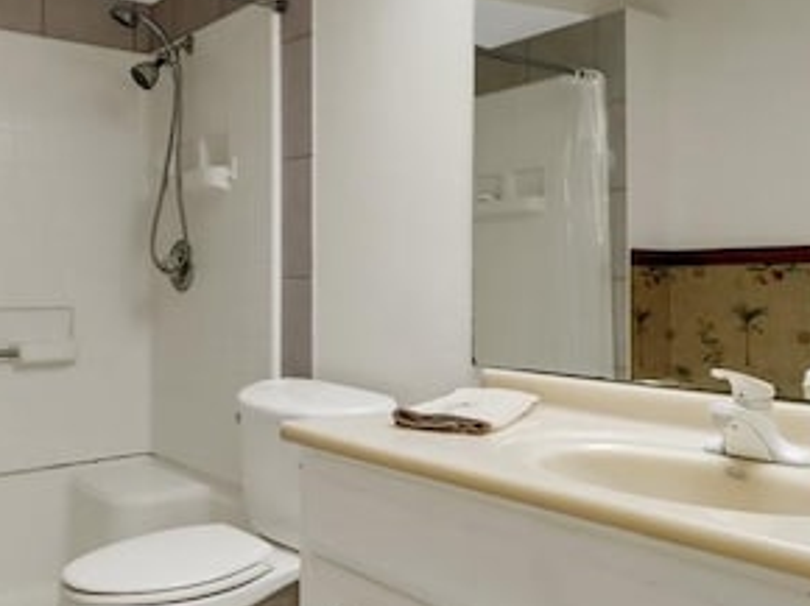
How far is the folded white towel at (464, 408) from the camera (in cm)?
139.9
